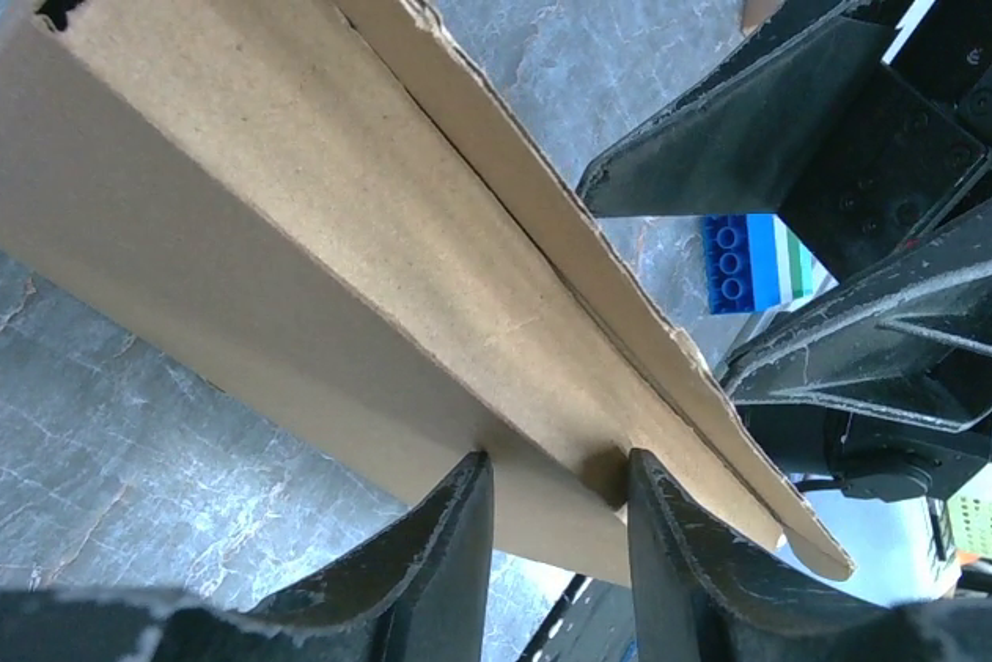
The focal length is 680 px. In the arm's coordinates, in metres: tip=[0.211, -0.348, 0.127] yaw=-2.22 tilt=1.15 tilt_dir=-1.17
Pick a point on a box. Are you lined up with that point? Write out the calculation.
Box: at (257, 165)
Going straight down, the gripper lands at: (557, 464)
Offset right in the image ≈ -0.071 m
Offset up in the image ≈ 0.045 m
Image right, in the arm's axes = (cos(yaw), sin(yaw)) = (cos(-2.22), sin(-2.22)) = (-0.605, -0.797)
Image up, in the arm's axes = (-sin(yaw), cos(yaw)) = (0.797, -0.605)
Move = offset right * image right + offset up * image up = -0.071 * (-0.605, -0.797) + 0.045 * (0.797, -0.605) = (0.079, 0.029) m
New position = tip + move = (0.211, -0.348) + (0.079, 0.029) = (0.290, -0.319) m
Distance to move = sqrt(0.079^2 + 0.029^2) = 0.084 m
Lined up (within 0.02 m)? 0.084 >= 0.02, so no
